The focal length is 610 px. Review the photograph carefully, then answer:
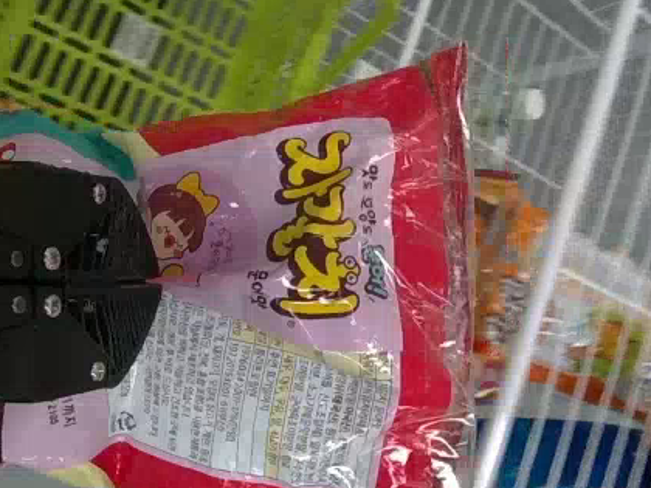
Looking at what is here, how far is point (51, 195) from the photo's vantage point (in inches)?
5.24

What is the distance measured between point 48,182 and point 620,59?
0.32 metres

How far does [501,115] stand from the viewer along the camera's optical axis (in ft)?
2.61

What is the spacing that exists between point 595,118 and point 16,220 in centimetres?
30.5

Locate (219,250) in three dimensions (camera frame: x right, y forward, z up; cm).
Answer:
(-3.1, 18.5, -0.2)

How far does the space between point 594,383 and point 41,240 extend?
20.50 inches

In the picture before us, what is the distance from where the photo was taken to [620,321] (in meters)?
0.51

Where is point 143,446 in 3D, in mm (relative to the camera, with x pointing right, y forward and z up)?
(-52, 176, -59)

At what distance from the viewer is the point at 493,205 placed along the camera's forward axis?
21.96 inches

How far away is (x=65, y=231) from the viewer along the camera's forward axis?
13.6 centimetres

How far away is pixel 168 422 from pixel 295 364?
0.04 metres

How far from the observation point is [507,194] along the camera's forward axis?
566mm

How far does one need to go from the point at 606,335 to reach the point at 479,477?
263 mm

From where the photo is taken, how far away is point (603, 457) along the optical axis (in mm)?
435

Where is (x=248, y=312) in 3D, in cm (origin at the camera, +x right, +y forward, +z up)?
(-2.2, 17.8, -2.0)

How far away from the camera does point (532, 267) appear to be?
530 millimetres

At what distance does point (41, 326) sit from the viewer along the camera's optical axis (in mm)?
130

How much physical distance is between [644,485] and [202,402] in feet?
1.25
